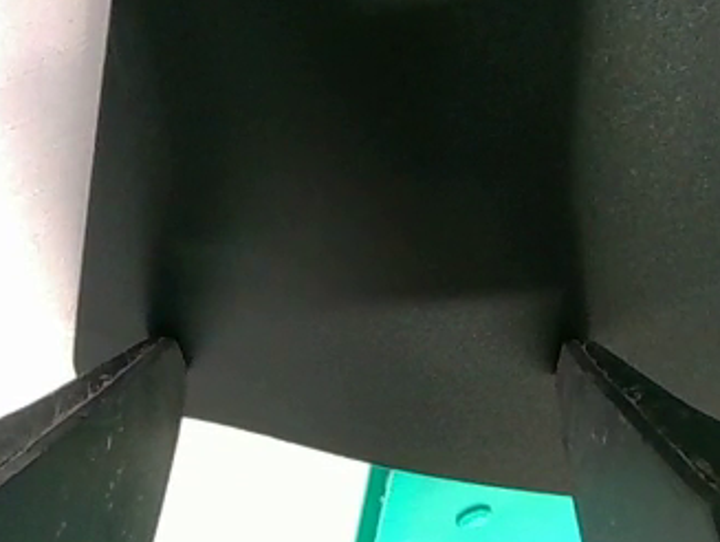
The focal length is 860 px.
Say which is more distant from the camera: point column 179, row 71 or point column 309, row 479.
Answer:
Point column 309, row 479
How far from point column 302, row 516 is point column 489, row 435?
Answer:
2.0 inches
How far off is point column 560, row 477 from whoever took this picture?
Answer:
7.3 inches
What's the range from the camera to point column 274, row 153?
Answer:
4.9 inches
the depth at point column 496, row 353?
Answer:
6.2 inches
